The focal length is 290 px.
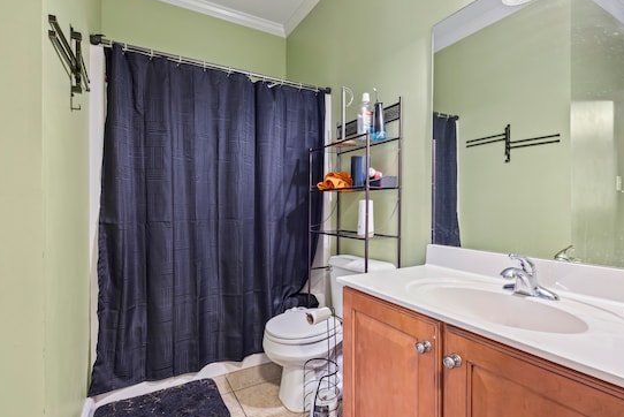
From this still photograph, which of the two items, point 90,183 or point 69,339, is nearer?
point 69,339

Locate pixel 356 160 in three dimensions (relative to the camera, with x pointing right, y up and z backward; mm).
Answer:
(246, 268, -1674)

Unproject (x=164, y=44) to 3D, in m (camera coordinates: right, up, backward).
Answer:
(-1.15, 1.26, -2.24)

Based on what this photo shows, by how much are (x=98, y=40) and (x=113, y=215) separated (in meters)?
0.94

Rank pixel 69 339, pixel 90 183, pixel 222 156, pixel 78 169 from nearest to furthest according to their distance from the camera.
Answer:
1. pixel 69 339
2. pixel 78 169
3. pixel 90 183
4. pixel 222 156

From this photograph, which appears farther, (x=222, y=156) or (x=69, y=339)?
(x=222, y=156)

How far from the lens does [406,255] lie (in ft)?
5.12

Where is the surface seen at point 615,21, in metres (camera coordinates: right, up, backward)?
(0.92, 0.57, -0.95)

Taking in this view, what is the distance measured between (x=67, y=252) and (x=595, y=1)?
2029 mm

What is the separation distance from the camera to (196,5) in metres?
2.32

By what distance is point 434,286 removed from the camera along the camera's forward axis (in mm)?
1140

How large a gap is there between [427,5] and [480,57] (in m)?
0.41

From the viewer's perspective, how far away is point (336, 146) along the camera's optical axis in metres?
2.01

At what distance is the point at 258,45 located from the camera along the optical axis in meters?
2.63

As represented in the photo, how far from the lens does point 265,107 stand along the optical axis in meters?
1.98

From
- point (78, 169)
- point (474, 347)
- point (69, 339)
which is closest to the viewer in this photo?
point (474, 347)

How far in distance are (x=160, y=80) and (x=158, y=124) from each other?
0.26m

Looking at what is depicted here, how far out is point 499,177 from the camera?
4.04ft

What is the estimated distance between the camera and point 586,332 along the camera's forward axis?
2.40 feet

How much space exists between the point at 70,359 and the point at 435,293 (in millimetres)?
1451

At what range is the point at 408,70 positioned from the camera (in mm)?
1568

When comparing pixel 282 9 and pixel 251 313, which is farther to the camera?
pixel 282 9

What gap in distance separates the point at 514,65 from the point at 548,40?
12cm
